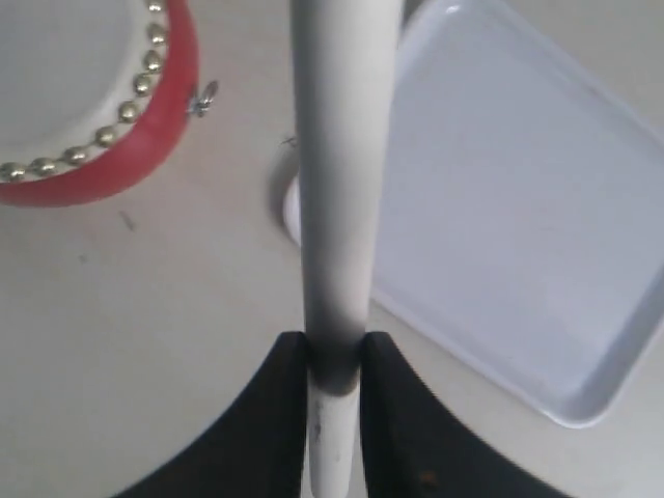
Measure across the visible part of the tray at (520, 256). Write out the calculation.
Actual size ≈ 22.6 cm
Edge pixels: (508, 389), (546, 41)
Apparent size = √((546 - 508)² + (389 - 41)²) = 350 px
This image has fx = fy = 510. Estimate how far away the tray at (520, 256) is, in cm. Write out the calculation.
Depth = focal length × actual size / apparent size = 510 × 22.6 / 350 = 32.9 cm
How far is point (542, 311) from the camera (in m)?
0.338
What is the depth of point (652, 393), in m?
0.351
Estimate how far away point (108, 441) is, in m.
0.306
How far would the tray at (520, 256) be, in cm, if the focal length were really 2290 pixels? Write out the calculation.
Depth = focal length × actual size / apparent size = 2290 × 22.6 / 350 = 147.9 cm
